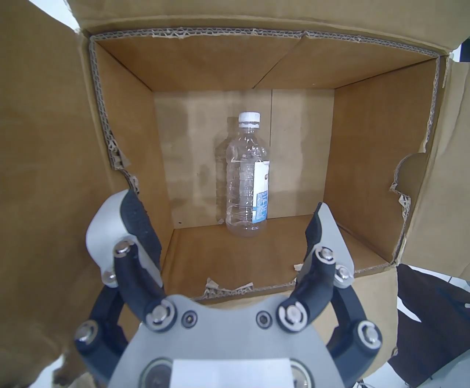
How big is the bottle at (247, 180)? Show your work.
True span ≈ 18.6 cm
Opposite edges: (247, 111), (247, 236)
Apparent span = 236 − 111 = 125 px
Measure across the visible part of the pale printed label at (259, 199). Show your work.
True span ≈ 9.1 cm
Opposite edges: (259, 221), (261, 161)
Apparent span = √((261 − 259)² + (221 − 161)²) = 60 px
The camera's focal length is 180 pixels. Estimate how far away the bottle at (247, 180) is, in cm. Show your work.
Depth = focal length × true span / apparent span = 180 × 18.6 / 125 = 26.8 cm
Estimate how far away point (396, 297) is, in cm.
21.0
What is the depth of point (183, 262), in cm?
23.6
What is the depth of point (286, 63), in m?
0.165
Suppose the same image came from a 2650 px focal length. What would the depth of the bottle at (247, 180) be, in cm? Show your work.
Depth = focal length × true span / apparent span = 2650 × 18.6 / 125 = 394.3 cm
